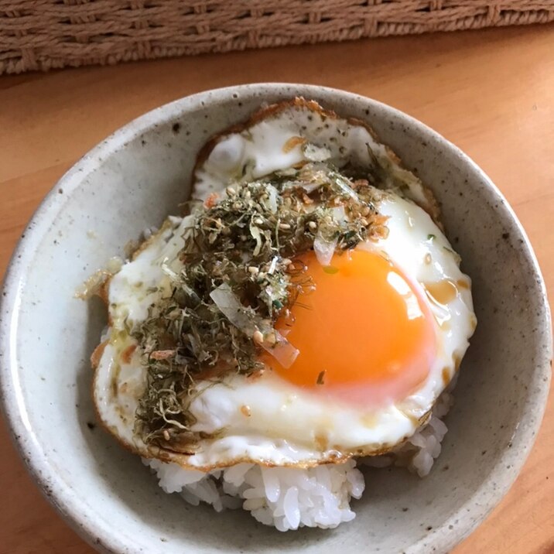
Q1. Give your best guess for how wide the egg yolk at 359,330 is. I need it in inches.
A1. 1.5

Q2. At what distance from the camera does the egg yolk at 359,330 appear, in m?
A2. 0.226

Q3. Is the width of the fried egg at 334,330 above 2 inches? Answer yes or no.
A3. yes

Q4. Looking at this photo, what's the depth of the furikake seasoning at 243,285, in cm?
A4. 22.5

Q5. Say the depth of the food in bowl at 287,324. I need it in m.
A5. 0.225

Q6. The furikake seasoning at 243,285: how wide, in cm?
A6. 4.4

